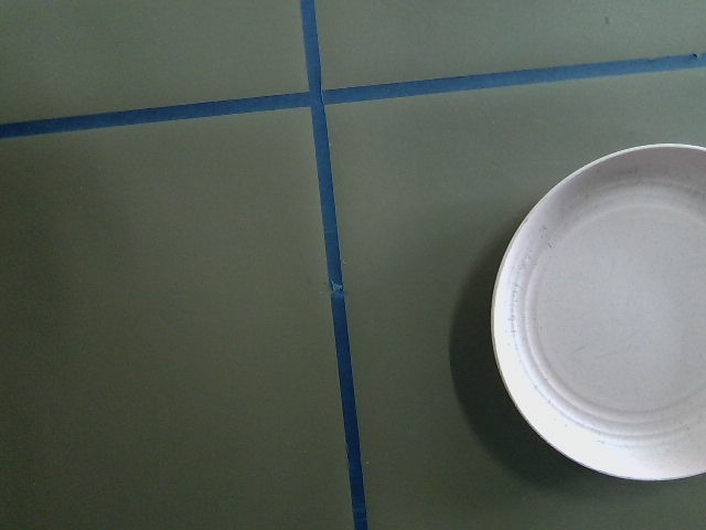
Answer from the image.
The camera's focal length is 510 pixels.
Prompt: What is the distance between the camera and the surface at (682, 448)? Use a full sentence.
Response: From the lens, the surface at (682, 448) is about 35.7 centimetres away.

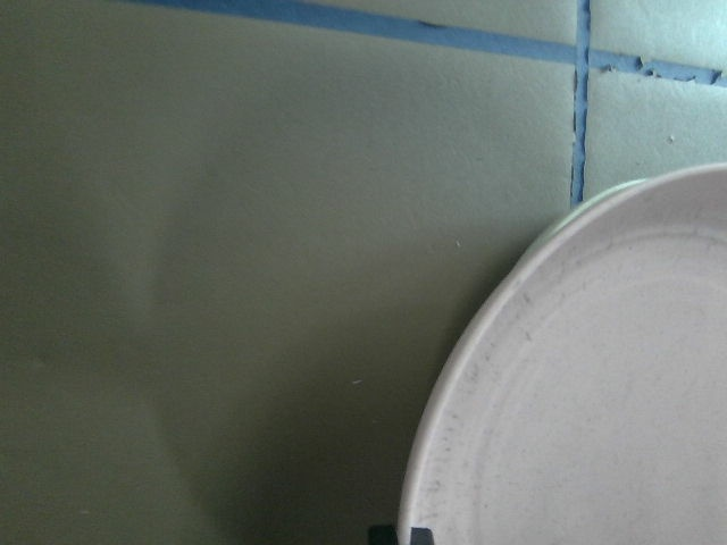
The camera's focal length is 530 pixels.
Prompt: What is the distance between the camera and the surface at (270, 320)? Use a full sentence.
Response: From the lens, the surface at (270, 320) is about 22.8 centimetres away.

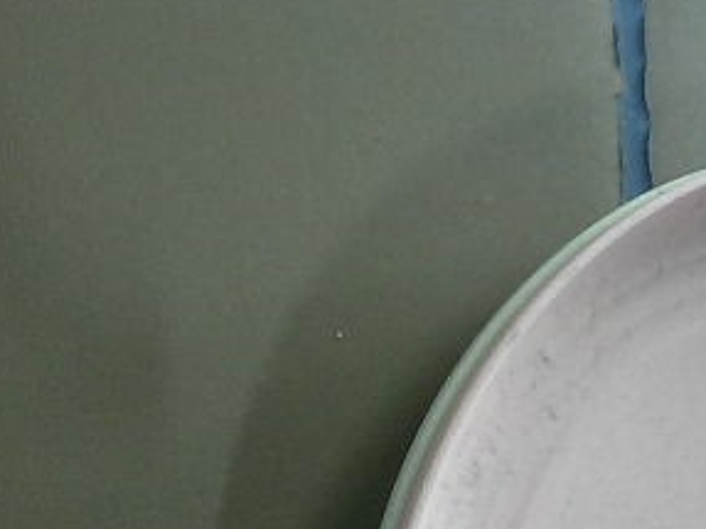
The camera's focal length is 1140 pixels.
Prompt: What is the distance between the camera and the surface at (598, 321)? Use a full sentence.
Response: From the lens, the surface at (598, 321) is about 25.2 centimetres away.

